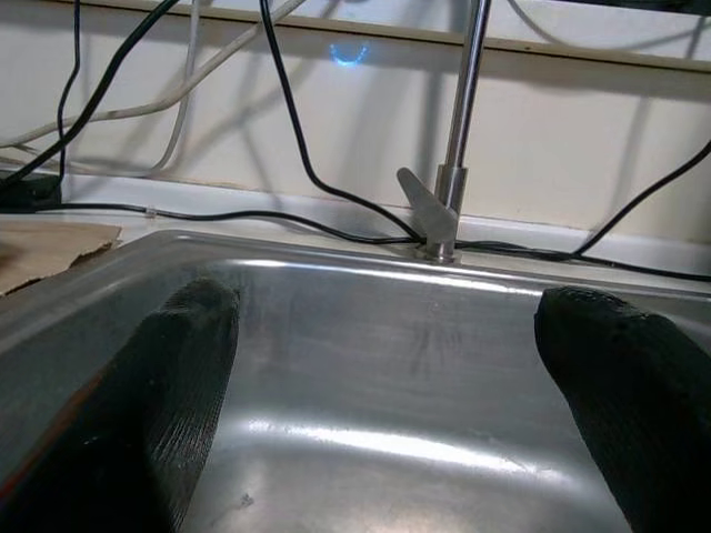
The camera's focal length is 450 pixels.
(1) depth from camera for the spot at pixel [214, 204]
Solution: 47.7 centimeters.
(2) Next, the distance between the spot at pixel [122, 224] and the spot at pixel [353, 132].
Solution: 24.5 centimeters.
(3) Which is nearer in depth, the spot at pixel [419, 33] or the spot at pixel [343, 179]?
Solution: The spot at pixel [419, 33].
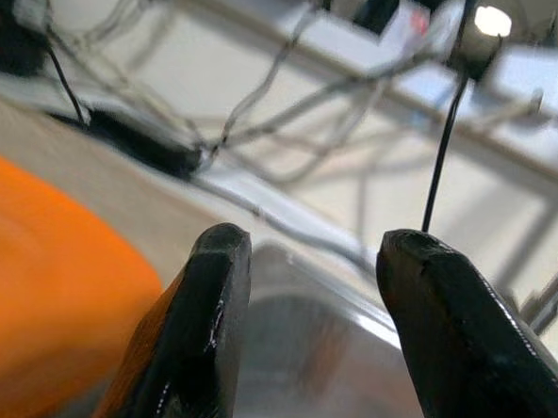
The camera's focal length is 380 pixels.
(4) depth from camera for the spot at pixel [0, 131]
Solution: 33.2 centimeters.
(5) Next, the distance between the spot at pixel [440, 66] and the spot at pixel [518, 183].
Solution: 15.3 centimeters.
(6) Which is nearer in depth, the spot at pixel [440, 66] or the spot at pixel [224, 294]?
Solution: The spot at pixel [224, 294].
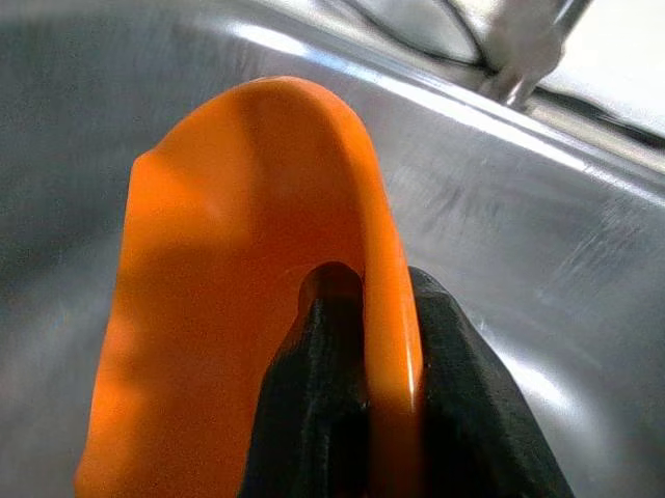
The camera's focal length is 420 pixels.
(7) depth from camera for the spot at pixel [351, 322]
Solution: 6.7 centimeters.
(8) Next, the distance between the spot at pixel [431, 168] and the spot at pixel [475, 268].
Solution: 9.2 centimeters.
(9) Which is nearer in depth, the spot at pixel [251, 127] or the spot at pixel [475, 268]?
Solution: The spot at pixel [251, 127].
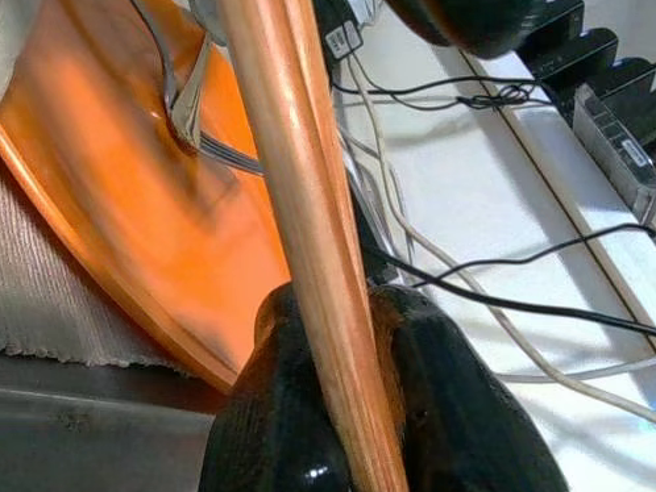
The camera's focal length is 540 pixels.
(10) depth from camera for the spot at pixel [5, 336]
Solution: 10.1 centimeters.
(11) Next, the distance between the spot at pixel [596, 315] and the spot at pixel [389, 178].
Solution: 26.1 centimeters.
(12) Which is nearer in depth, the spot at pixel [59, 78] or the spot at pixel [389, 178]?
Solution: The spot at pixel [59, 78].
